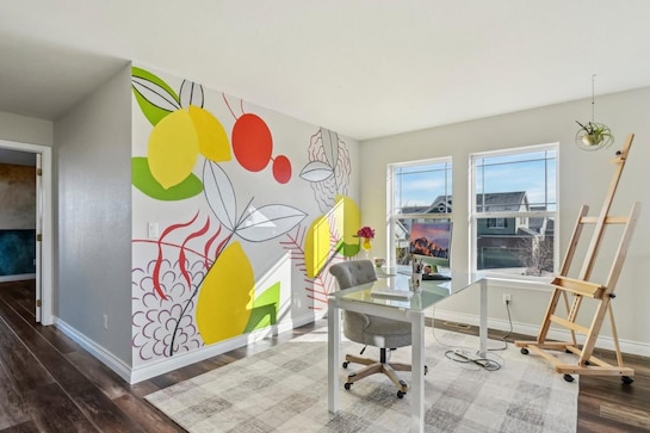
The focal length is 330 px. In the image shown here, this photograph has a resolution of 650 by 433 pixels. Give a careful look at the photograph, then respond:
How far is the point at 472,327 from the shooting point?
3.96 m

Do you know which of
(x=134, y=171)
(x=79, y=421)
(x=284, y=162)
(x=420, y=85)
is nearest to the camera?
(x=79, y=421)

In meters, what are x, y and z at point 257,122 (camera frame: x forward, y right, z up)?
(3.54, -0.75, 1.02)

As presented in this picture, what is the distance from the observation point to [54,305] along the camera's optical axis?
3.88 metres

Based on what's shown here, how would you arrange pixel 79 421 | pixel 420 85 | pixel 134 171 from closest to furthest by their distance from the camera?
1. pixel 79 421
2. pixel 134 171
3. pixel 420 85

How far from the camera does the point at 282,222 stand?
380cm

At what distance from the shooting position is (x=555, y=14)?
2108 mm

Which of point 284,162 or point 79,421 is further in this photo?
point 284,162

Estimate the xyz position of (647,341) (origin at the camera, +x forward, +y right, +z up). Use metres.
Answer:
(3.15, 3.01, -1.18)

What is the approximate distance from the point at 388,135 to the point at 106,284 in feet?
12.9

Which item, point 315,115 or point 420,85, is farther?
point 315,115

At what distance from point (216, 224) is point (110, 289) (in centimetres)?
106

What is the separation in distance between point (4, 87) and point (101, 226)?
1.62 metres

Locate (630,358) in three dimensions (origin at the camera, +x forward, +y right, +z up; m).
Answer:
(3.10, 2.81, -1.32)

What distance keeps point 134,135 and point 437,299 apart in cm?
257

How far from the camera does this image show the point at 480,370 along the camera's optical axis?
110 inches

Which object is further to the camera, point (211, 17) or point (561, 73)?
point (561, 73)

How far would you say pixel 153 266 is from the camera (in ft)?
8.63

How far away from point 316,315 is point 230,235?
1767 mm

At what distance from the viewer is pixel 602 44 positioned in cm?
247

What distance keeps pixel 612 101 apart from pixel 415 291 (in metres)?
2.96

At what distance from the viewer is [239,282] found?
3281 millimetres

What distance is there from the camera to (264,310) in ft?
11.6
